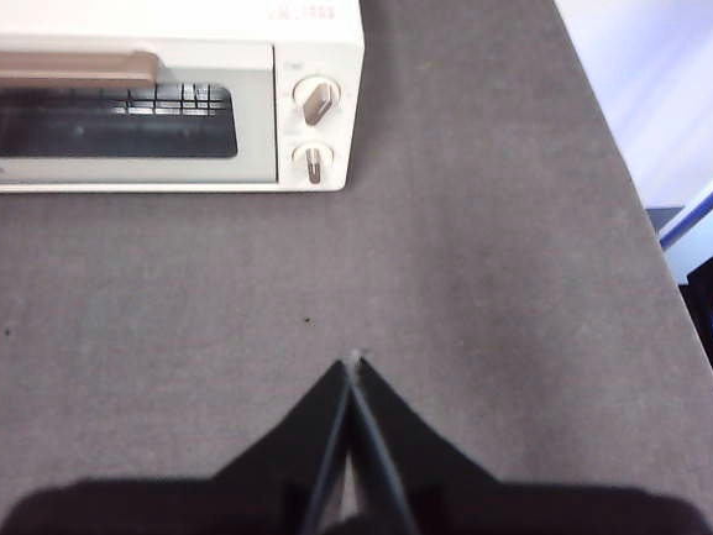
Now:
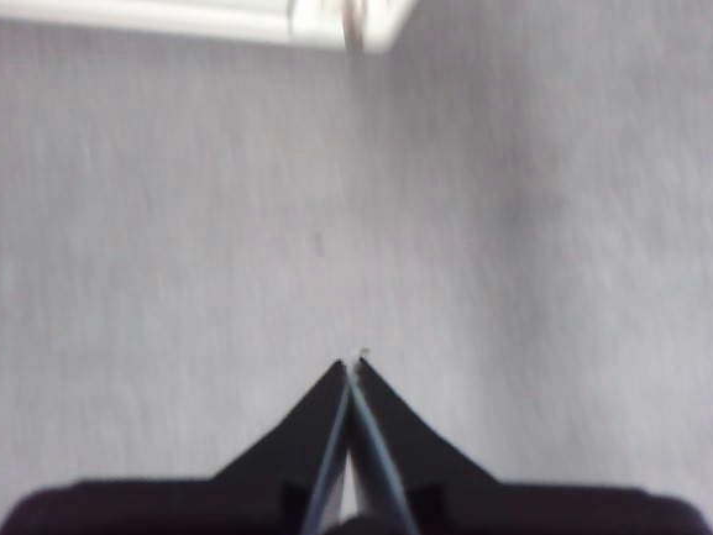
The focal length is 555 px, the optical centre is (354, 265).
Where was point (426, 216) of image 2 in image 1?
[388, 298]
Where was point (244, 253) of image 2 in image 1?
[252, 332]
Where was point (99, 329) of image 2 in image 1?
[147, 390]
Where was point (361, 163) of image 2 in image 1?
[335, 266]
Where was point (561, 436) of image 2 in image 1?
[527, 464]
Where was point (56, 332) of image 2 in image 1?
[116, 394]
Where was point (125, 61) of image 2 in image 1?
[173, 218]
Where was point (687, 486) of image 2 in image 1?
hidden
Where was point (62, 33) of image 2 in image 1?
[134, 206]
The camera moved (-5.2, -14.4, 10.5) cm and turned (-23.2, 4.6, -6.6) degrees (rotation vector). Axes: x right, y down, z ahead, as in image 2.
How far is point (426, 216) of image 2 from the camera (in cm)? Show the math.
Same point in image 1: (388, 298)
Lens distortion: small
Corrected for the turn = (388, 298) rotated by (23.2, -4.6, 6.6) degrees = (353, 67)
Disparity in y = 67 - 216 = -149 px
Pixels from centre = 67 - 265 = -198 px
Depth = (focal length · move down - pixels from centre · move ahead) / disparity = (555 · (-14.4) - (-198) · 10.5) / (-149) = (-7992 - (-2079)) / (-149) = -5913 / (-149) = 39.7 cm
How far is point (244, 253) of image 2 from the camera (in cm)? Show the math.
Same point in image 1: (252, 332)
Lens distortion: small
Corrected for the turn = (252, 332) rotated by (23.2, -4.6, 6.6) degrees = (206, 86)
Disparity in y = 86 - 253 = -167 px
Pixels from centre = 86 - 265 = -179 px
Depth = (focal length · move down - pixels from centre · move ahead) / disparity = (555 · (-14.4) - (-179) · 10.5) / (-167) = (-7992 - (-1879.5)) / (-167) = -6112.5 / (-167) = 36.6 cm
